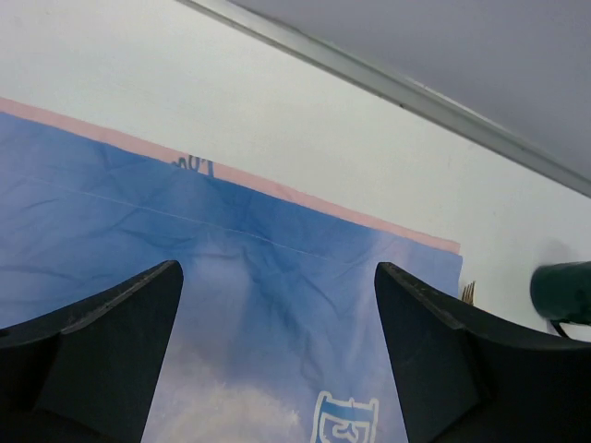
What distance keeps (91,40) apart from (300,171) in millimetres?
228

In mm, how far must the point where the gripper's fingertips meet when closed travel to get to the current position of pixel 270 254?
206

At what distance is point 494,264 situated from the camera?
1.558 feet

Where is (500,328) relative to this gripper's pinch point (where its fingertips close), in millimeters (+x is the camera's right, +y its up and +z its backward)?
(51, -5, 71)

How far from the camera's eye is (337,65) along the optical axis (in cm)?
42.0

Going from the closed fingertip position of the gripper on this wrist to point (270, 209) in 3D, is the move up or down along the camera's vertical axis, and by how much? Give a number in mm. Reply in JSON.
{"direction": "up", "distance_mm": 34}

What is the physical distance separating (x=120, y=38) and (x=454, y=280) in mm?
448

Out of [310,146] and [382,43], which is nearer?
[310,146]

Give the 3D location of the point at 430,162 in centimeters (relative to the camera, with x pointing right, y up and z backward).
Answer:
(17.5, 8.1, -45.4)

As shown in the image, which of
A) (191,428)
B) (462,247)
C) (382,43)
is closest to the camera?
(191,428)

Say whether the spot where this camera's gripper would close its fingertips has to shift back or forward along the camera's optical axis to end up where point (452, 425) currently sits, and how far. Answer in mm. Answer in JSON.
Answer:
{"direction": "back", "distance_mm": 69}

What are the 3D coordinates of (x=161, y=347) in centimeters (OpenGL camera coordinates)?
(-4.7, -4.3, -12.9)

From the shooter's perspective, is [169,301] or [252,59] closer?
[169,301]

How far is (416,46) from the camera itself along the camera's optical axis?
16.37 inches

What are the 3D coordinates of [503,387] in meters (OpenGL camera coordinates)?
(0.036, -0.027, -0.060)

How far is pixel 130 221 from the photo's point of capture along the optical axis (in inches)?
12.28

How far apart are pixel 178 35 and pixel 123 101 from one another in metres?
0.090

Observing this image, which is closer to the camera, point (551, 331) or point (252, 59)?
point (252, 59)

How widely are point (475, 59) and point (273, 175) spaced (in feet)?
0.904

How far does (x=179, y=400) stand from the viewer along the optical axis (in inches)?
12.10

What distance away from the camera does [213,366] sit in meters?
0.322

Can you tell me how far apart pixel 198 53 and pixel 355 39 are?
0.187 metres

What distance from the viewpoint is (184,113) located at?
345mm

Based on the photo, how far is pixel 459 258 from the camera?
1.482 feet

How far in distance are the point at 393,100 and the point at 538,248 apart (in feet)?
0.998

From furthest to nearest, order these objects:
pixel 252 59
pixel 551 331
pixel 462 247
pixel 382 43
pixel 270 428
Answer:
pixel 551 331 > pixel 462 247 > pixel 382 43 > pixel 252 59 > pixel 270 428

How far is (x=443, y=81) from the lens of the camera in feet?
1.519
